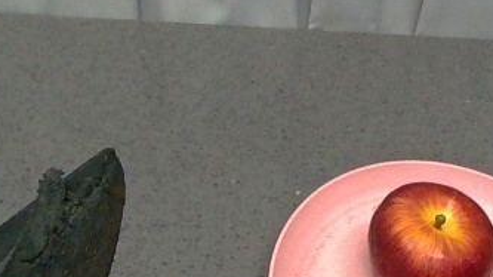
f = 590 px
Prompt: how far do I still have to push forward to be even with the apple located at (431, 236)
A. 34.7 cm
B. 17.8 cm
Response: B. 17.8 cm

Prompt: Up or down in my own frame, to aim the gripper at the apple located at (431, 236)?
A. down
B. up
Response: A. down

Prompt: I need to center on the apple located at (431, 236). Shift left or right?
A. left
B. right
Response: B. right

